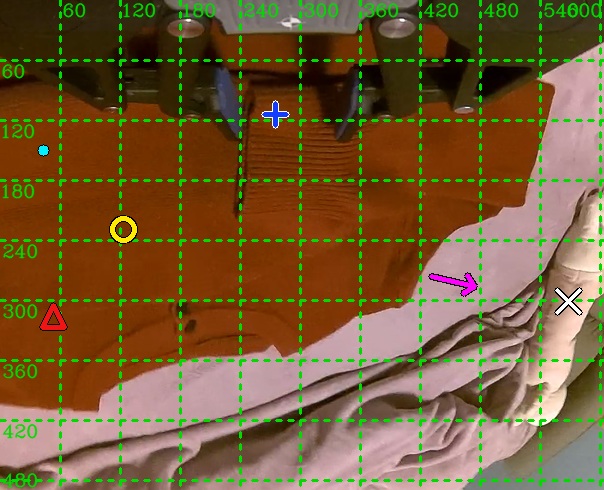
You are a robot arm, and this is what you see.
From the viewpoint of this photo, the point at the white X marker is 0.651 meters away.
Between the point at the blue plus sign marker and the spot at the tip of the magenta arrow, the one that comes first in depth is the point at the blue plus sign marker.
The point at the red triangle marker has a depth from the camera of 0.167 meters.
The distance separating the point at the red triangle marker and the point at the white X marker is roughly 0.903 meters.
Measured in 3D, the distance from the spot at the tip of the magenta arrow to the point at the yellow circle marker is 0.492 meters.
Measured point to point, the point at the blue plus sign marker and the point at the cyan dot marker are 0.100 meters apart.
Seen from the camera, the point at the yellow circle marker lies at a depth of 0.156 meters.
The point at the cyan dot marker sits 0.117 meters from the camera.
